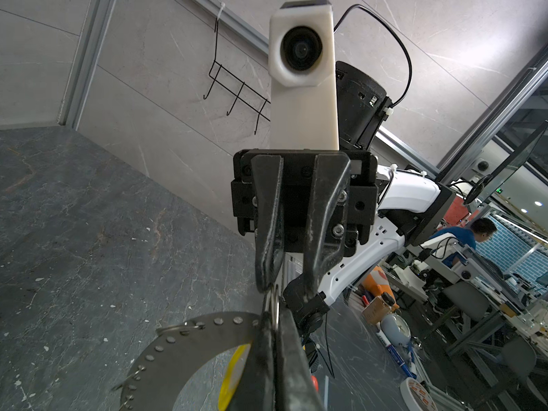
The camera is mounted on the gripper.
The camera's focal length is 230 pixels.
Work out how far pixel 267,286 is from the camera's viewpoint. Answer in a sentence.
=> The distance between the lens and pixel 267,286 is 0.105 m.
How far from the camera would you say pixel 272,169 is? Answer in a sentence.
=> In this image, the depth of pixel 272,169 is roughly 0.136 m.
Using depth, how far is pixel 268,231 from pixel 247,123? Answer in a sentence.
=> The straight-line distance between pixel 268,231 and pixel 247,123 is 0.625 m.
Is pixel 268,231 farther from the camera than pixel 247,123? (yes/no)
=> no
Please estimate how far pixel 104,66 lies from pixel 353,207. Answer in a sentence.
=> Measured in 3D, the distance from pixel 104,66 to pixel 353,207 is 0.830 m.
